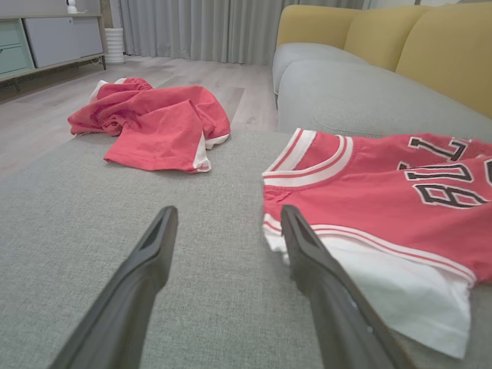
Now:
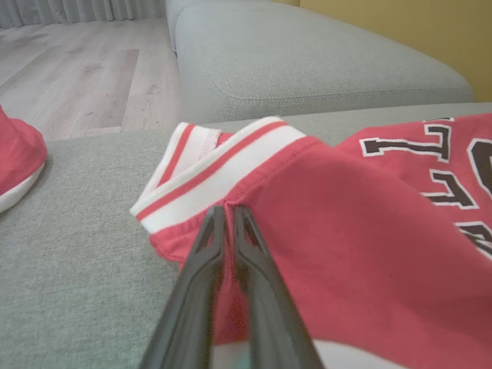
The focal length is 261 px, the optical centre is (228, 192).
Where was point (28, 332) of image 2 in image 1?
[243, 176]
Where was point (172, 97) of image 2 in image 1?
[266, 129]
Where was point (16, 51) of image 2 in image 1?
[151, 75]
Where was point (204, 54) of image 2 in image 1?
[308, 97]
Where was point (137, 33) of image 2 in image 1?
[244, 75]
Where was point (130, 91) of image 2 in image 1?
[233, 118]
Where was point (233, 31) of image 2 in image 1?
[333, 84]
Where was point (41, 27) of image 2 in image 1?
[170, 60]
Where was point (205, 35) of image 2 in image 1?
[310, 84]
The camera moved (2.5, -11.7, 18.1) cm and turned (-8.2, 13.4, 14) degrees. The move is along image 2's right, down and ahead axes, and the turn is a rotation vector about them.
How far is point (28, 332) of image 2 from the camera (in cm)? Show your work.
In image 1: (243, 176)
Lens distortion: too large to triangulate
Depth by eye ~ 10.9 cm
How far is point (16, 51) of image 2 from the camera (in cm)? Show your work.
In image 1: (151, 75)
Lens distortion: too large to triangulate
Depth by eye ~ 193.9 cm
